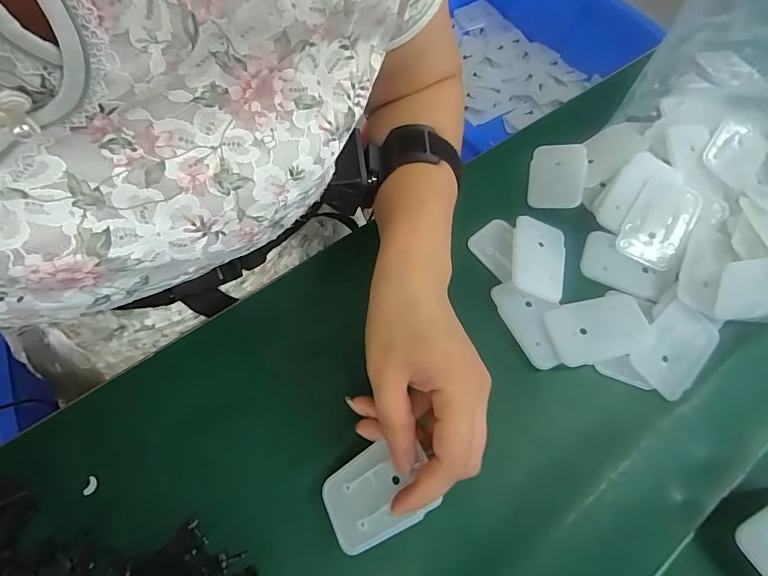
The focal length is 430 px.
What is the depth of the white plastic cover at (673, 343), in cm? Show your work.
Endpoints: (699, 312), (650, 385)
Real span ≈ 6.2 cm
Span in the image = √((699 - 650)² + (385 - 312)²) = 88 px
Distance = focal length × real span / span in the image = 430 × 6.2 / 88 = 30.3 cm
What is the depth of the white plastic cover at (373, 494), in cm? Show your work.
Endpoints: (382, 440), (348, 555)
Real span ≈ 6.8 cm
Span in the image = √((382 - 348)² + (555 - 440)²) = 120 px
Distance = focal length × real span / span in the image = 430 × 6.8 / 120 = 24.4 cm
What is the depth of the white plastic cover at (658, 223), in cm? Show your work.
Endpoints: (681, 182), (639, 263)
Real span ≈ 7.2 cm
Span in the image = √((681 - 639)² + (263 - 182)²) = 91 px
Distance = focal length × real span / span in the image = 430 × 7.2 / 91 = 34.0 cm
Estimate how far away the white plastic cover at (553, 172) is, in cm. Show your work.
Endpoints: (557, 145), (557, 209)
Real span ≈ 5.6 cm
Span in the image = 209 - 145 = 64 px
Distance = focal length × real span / span in the image = 430 × 5.6 / 64 = 37.6 cm
